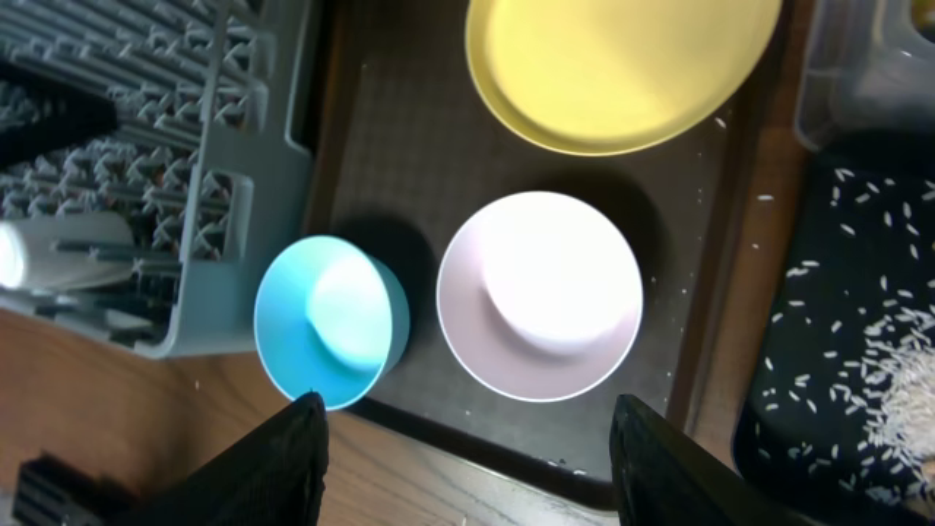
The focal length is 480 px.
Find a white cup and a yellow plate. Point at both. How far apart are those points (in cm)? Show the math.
White cup: at (44, 269), depth ≈ 38.8 cm
Yellow plate: at (602, 73), depth ≈ 30.5 cm
Offset in the image plane ≈ 45.5 cm
Depth offset = 38.8 − 30.5 = 8.3 cm
Straight-line distance = √(offset in the image plane² + depth offset²) = √(45.5² + 8.3²) = 46.3 cm
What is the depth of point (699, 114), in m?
0.270
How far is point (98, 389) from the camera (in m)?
0.494
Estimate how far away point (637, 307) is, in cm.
25.4
